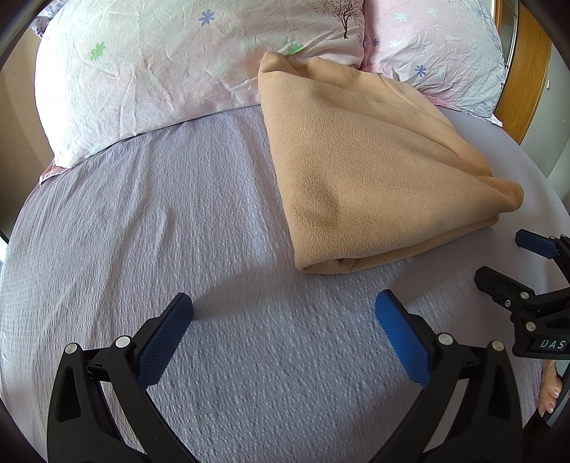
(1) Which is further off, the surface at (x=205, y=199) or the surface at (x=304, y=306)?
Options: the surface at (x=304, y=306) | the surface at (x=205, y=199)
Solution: the surface at (x=205, y=199)
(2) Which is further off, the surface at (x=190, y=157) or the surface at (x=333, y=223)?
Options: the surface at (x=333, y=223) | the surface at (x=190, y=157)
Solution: the surface at (x=190, y=157)
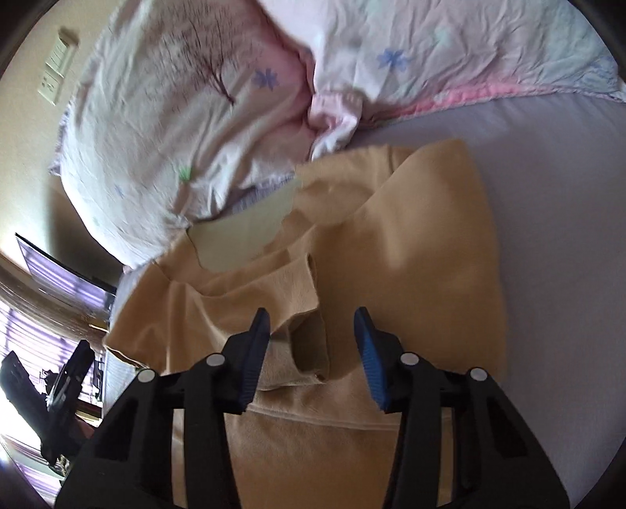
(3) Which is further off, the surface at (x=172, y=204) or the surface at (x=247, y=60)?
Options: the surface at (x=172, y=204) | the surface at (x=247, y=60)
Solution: the surface at (x=172, y=204)
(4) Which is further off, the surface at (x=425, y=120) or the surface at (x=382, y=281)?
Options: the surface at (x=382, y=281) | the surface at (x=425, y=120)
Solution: the surface at (x=425, y=120)
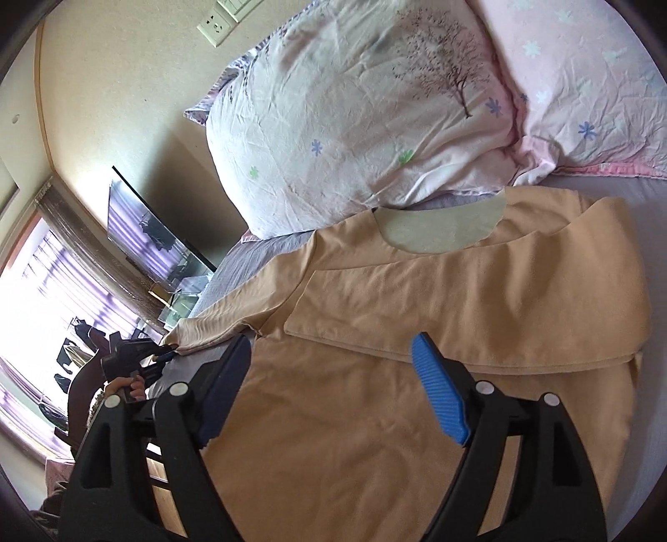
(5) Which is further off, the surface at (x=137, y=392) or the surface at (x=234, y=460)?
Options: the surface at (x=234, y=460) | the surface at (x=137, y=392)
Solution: the surface at (x=137, y=392)
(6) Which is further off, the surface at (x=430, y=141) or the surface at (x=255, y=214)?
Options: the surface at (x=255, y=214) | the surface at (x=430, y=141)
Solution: the surface at (x=255, y=214)
